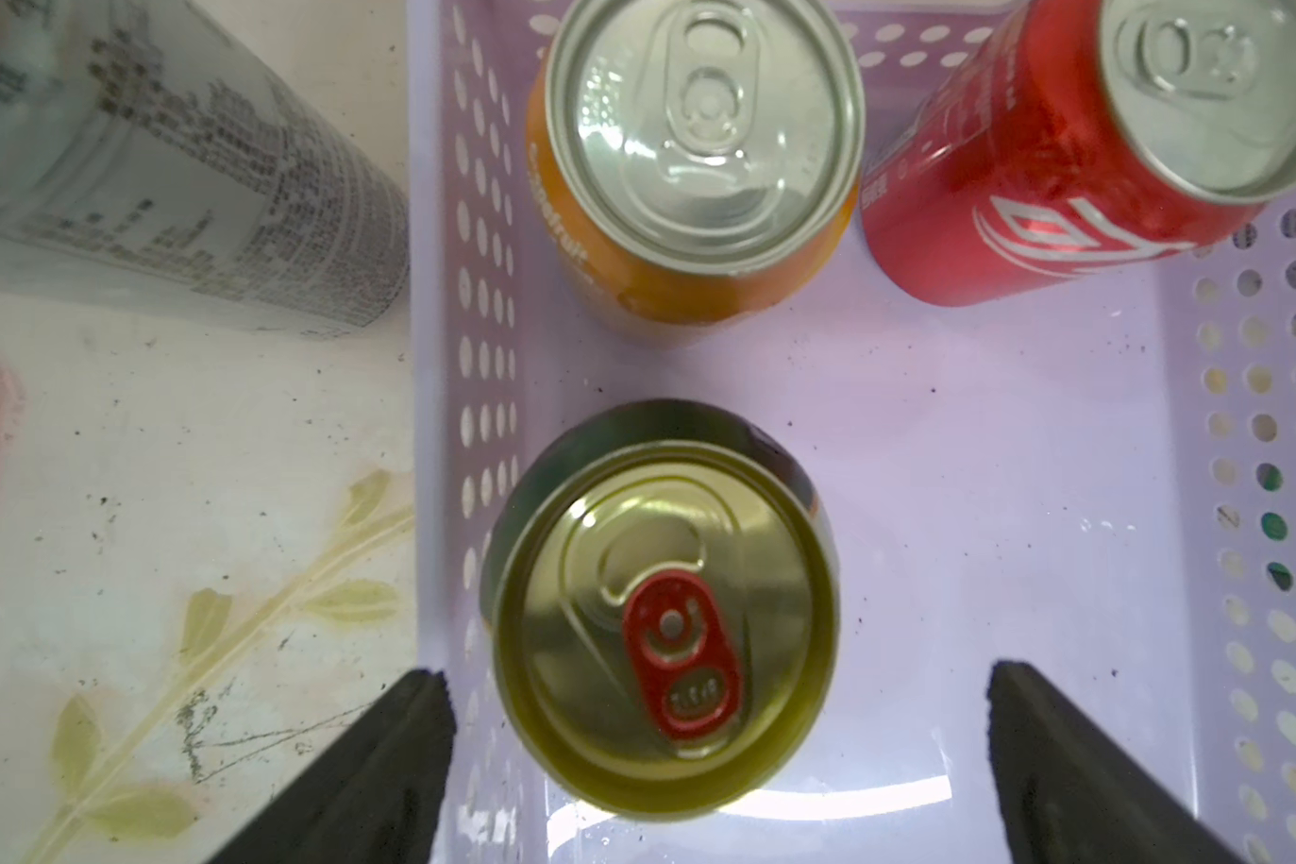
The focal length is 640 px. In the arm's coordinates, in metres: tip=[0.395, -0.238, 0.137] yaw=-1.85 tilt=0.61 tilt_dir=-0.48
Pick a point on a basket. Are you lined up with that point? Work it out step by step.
Basket: pixel (1294, 380)
Where the gripper would land, going straight down: (713, 688)
Error right in the picture ≈ 0.191 m
Error up in the picture ≈ 0.053 m
Picture right, in the arm's axes = (cos(yaw), sin(yaw)) = (cos(-1.85), sin(-1.85)) = (-0.276, -0.961)
Picture up, in the arm's axes = (-sin(yaw), cos(yaw)) = (0.961, -0.276)
Move = error right × picture right + error up × picture up = 0.191 × (-0.276, -0.961) + 0.053 × (0.961, -0.276) = (-0.002, -0.198) m
Target = tip + move = (0.395, -0.238) + (-0.002, -0.198) = (0.393, -0.436) m
Length of the move = √((-0.002)² + (-0.198)²) = 0.198 m
Lined up (within 0.02 m)? 0.198 ≥ 0.02, so no
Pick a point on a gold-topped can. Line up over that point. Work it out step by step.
Gold-topped can: pixel (666, 606)
Where the gripper would land, going straight down: (713, 688)
Error right in the picture ≈ -0.008 m
Error up in the picture ≈ 0.012 m
Picture right, in the arm's axes = (cos(yaw), sin(yaw)) = (cos(-1.85), sin(-1.85)) = (-0.276, -0.961)
Picture up, in the arm's axes = (-sin(yaw), cos(yaw)) = (0.961, -0.276)
Move = error right × picture right + error up × picture up = -0.008 × (-0.276, -0.961) + 0.012 × (0.961, -0.276) = (0.014, 0.004) m
Target = tip + move = (0.395, -0.238) + (0.014, 0.004) = (0.409, -0.234) m
Length of the move = √(0.014² + 0.004²) = 0.015 m
Already lined up (within 0.02 m)? 0.015 < 0.02, so yes
